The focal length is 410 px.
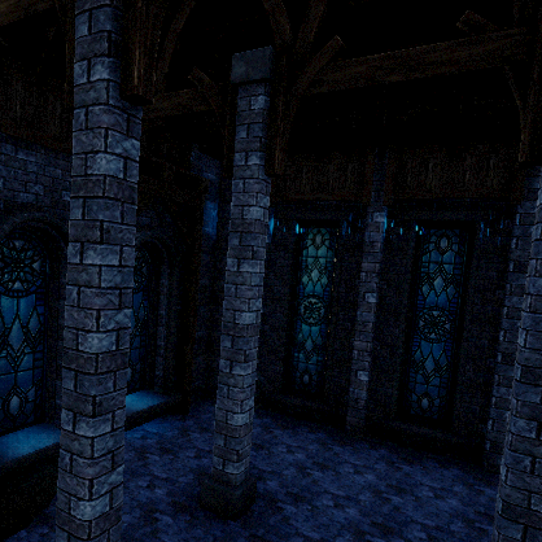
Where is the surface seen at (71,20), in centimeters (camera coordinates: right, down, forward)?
(-193, -239, 400)

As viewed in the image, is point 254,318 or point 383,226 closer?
point 254,318

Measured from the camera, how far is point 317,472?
8.32m

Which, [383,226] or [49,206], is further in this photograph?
[383,226]

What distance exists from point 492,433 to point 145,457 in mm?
7434

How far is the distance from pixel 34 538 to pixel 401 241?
9378mm

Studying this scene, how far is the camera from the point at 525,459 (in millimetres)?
4949

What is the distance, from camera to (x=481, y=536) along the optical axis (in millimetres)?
6820

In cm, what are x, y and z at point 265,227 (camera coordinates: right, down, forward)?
(-13, -67, 672)

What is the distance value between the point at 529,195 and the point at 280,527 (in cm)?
806

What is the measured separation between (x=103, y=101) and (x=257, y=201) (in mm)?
3109

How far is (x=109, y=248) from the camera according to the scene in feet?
12.2

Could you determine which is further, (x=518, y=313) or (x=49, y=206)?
(x=518, y=313)

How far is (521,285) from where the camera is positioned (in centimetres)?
921

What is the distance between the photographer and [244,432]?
651 centimetres

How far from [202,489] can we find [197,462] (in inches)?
66.7

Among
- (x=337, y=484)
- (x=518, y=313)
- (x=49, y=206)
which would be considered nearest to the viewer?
(x=49, y=206)

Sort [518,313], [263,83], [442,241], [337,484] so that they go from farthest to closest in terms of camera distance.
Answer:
[442,241] → [518,313] → [337,484] → [263,83]

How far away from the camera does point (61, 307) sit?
7.52m

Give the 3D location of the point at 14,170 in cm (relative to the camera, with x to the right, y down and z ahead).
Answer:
(-422, -164, 655)

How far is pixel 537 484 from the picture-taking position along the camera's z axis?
4.89 metres

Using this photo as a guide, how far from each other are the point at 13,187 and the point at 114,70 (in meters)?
4.04

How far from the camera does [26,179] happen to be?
6.74 m
